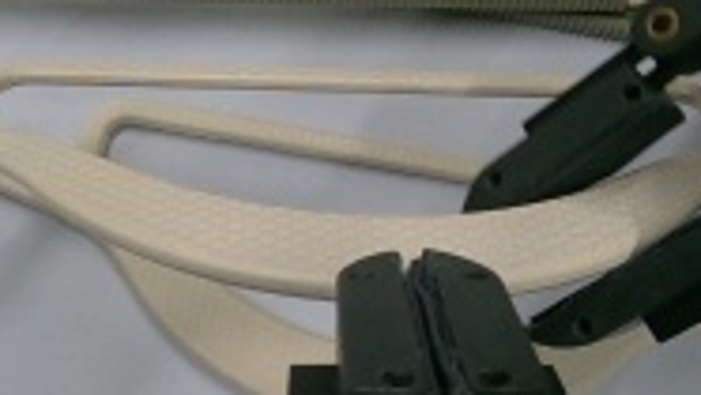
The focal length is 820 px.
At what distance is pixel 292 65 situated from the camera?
0.707 ft

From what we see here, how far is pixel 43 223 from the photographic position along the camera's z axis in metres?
0.191

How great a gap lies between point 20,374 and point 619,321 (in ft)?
0.413

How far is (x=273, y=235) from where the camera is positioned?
112 mm

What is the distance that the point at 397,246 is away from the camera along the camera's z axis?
0.356ft

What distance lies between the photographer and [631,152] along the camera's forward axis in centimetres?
14.6

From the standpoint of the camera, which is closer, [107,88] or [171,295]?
[171,295]

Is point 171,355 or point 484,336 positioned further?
point 171,355

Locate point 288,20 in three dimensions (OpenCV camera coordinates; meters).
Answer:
(-0.017, -0.046, 0.222)

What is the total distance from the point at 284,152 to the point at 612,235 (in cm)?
10.1

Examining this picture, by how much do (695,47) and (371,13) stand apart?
10.4 centimetres

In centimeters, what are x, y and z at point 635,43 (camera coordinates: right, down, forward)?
(4.7, -2.5, 14.1)

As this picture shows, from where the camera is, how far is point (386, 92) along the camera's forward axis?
0.703ft

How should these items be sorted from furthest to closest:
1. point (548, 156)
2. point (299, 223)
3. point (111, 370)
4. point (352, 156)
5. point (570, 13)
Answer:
1. point (570, 13)
2. point (352, 156)
3. point (111, 370)
4. point (548, 156)
5. point (299, 223)

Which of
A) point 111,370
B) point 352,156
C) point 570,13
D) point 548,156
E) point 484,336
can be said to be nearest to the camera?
point 484,336

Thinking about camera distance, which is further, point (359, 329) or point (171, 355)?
point (171, 355)

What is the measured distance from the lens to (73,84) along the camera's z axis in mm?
208

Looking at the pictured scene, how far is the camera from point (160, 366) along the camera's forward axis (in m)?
0.179

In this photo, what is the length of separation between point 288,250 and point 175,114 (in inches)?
4.14

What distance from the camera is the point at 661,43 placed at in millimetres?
138

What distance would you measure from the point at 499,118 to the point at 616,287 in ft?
0.288

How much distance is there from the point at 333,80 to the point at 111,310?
81 mm

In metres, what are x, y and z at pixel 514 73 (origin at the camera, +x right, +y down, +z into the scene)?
(0.043, -0.032, 0.220)
